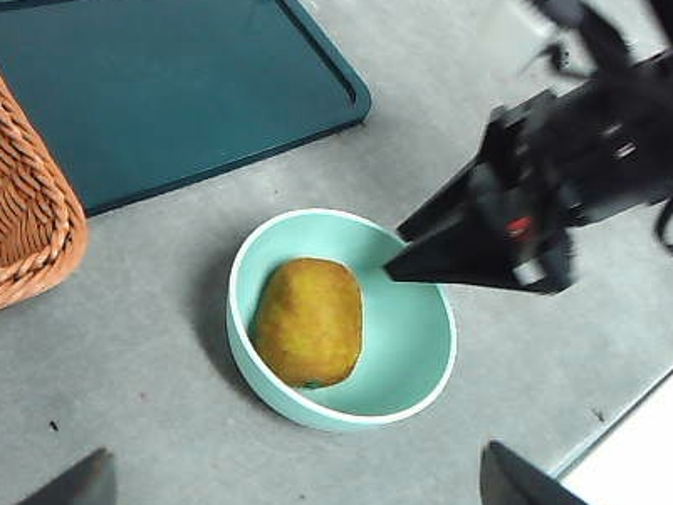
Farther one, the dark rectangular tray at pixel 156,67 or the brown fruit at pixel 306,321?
dark rectangular tray
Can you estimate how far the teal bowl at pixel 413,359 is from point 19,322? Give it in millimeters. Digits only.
199
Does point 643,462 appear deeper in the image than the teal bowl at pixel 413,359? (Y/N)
Y
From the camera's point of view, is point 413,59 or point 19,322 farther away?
point 413,59
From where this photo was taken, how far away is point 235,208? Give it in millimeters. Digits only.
453
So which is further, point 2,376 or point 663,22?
point 2,376
